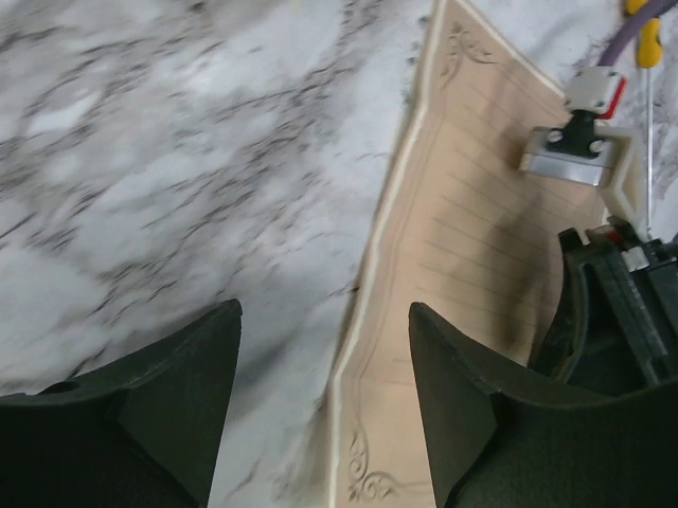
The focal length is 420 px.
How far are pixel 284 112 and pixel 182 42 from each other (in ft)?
0.13

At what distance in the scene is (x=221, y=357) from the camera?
12.5 cm

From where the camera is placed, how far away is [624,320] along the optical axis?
0.533 ft

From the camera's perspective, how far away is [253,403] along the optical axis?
16.3 centimetres

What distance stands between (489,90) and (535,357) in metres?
0.17

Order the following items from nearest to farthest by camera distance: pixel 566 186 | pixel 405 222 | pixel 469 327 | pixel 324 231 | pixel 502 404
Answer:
pixel 502 404
pixel 324 231
pixel 405 222
pixel 469 327
pixel 566 186

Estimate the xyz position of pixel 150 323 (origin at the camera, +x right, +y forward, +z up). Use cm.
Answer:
(-6.4, 13.9, -2.2)

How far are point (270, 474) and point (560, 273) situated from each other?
0.733 ft

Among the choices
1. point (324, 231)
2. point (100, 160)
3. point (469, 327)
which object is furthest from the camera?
point (469, 327)

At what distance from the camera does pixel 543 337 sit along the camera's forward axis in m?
0.27

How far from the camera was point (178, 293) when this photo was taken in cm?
14.2

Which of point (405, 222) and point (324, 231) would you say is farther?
point (405, 222)

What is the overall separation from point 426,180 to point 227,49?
0.347ft

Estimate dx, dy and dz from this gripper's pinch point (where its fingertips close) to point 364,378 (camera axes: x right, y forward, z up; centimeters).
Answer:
(1.7, 4.5, -3.7)

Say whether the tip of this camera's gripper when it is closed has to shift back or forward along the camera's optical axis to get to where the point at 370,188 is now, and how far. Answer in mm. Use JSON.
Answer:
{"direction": "forward", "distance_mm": 34}

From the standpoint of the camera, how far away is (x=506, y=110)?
0.23 metres

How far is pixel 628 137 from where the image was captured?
0.591ft

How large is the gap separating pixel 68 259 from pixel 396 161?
134mm

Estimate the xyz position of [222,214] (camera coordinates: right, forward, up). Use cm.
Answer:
(-4.3, 14.8, 1.6)

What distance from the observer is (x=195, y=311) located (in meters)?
0.15

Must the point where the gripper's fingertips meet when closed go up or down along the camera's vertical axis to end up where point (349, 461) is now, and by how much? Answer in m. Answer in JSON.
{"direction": "down", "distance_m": 0.077}

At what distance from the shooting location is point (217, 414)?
0.12m

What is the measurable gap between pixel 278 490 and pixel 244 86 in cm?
16.2

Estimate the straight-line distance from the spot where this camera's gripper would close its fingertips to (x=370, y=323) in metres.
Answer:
0.05

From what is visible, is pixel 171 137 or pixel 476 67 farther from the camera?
pixel 476 67

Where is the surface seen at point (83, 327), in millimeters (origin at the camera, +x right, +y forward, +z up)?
(-80, 128, -21)

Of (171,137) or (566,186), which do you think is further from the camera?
(566,186)
